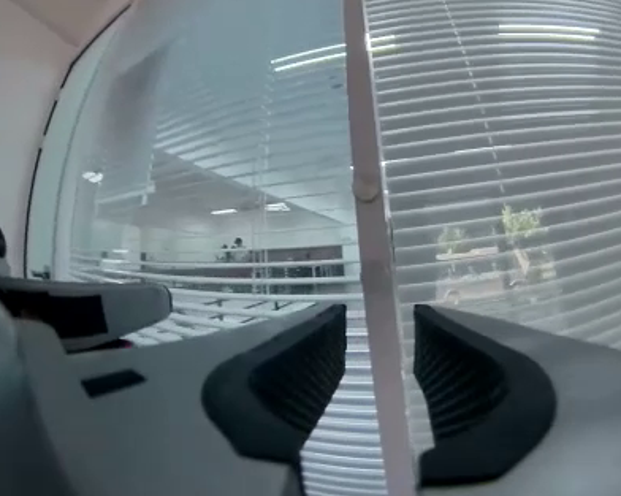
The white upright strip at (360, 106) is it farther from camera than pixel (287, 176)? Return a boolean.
false
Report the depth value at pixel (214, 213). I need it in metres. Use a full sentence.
Pixel (214, 213) has a depth from the camera of 0.404 m.
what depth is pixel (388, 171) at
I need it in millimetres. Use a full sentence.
The estimated depth of pixel (388, 171) from the camera is 282 mm.
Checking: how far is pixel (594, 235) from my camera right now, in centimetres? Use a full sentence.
Pixel (594, 235) has a depth from the camera of 17.5 cm.
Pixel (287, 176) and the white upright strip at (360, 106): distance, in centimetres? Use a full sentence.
The distance separating pixel (287, 176) and the white upright strip at (360, 106) is roughly 14.4 cm.
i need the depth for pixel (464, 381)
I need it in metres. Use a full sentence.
Pixel (464, 381) lies at roughly 0.068 m from the camera.
